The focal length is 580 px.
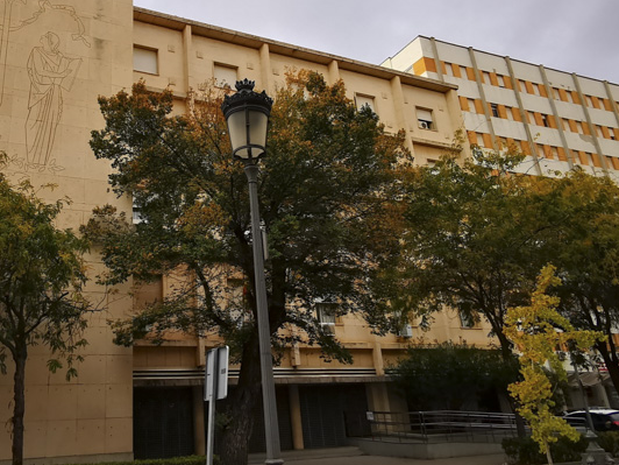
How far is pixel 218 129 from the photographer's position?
1566 cm

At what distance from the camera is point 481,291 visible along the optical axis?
66.6ft

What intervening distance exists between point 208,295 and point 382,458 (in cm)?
1192

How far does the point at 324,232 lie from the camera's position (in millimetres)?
15282

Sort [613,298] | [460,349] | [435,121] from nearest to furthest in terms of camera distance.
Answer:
[613,298]
[460,349]
[435,121]

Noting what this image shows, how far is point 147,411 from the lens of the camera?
74.5ft

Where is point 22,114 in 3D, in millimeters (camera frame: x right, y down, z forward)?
(-10073, -4127, 18697)

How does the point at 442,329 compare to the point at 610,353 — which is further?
the point at 442,329

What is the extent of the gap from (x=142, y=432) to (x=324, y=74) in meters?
20.8

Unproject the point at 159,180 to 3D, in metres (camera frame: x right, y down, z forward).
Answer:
(-4.17, -1.45, 15.55)

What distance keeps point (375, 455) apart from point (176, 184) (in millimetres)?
15584

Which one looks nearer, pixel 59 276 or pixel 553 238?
pixel 59 276

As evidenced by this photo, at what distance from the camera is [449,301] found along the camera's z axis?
21.6 metres

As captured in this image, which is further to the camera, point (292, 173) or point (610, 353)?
point (610, 353)

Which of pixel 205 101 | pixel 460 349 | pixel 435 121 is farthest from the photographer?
pixel 435 121

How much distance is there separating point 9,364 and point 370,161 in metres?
12.2

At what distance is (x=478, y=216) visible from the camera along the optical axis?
64.6 feet

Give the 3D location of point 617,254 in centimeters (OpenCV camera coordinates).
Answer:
(919, 60, 2000)

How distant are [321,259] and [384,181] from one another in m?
2.79

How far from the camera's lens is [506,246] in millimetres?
18922

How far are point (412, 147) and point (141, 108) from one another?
21917 millimetres

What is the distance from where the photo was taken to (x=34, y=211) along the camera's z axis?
44.7 ft

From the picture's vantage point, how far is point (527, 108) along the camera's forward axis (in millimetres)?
45899
